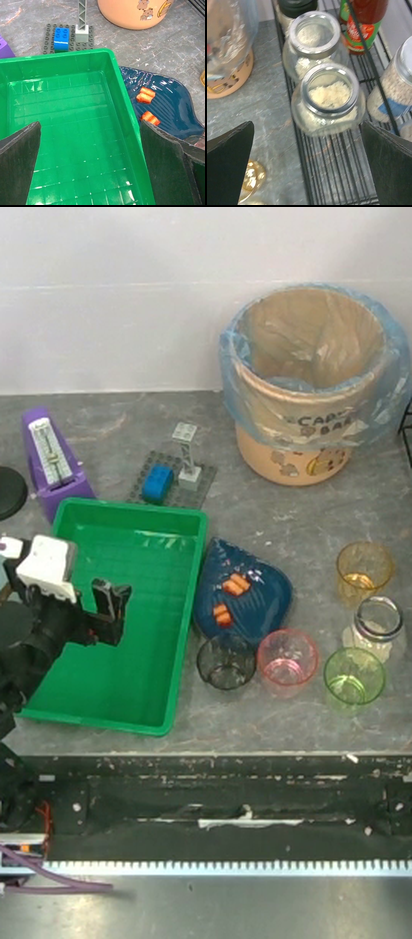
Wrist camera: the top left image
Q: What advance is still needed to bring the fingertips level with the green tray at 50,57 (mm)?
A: 226 millimetres.
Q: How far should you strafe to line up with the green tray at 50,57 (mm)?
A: Left by 83 millimetres.
